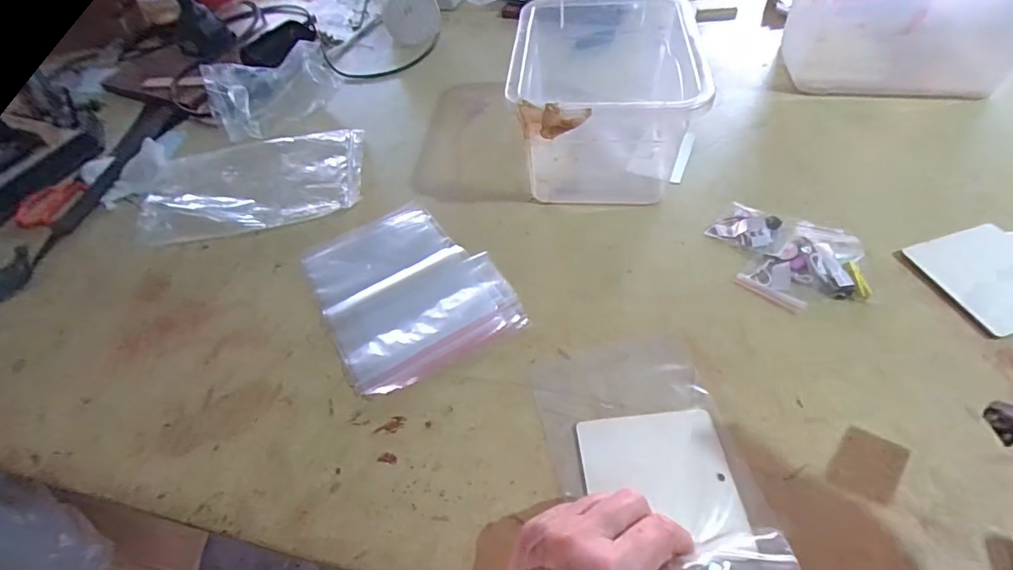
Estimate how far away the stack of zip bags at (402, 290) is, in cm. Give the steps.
Endpoints: (329, 333), (488, 256)
Real size ≈ 16.5 cm
Size in the image = √((488 - 329)² + (333 - 256)²) = 177 px
Focal length ≈ 490 px
Distance from the camera = focal length · real size / size in the image = 490 · 16.5 / 177 = 45.7 cm
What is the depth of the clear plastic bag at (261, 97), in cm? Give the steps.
Endpoints: (210, 109), (338, 76)
Real size ≈ 18.3 cm
Size in the image = √((338 - 210)² + (109 - 76)²) = 132 px
Distance from the camera = focal length · real size / size in the image = 490 · 18.3 / 132 = 67.9 cm
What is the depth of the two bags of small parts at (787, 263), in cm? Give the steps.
Endpoints: (704, 234), (863, 276)
Real size ≈ 14.9 cm
Size in the image = √((863 - 704)² + (276 - 234)²) = 164 px
Distance from the camera = focal length · real size / size in the image = 490 · 14.9 / 164 = 44.5 cm
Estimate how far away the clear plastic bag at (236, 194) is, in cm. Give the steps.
Endpoints: (139, 205), (362, 168)
Real size ≈ 26.2 cm
Size in the image = √((362 - 139)² + (205 - 168)²) = 226 px
Distance from the camera = focal length · real size / size in the image = 490 · 26.2 / 226 = 56.8 cm
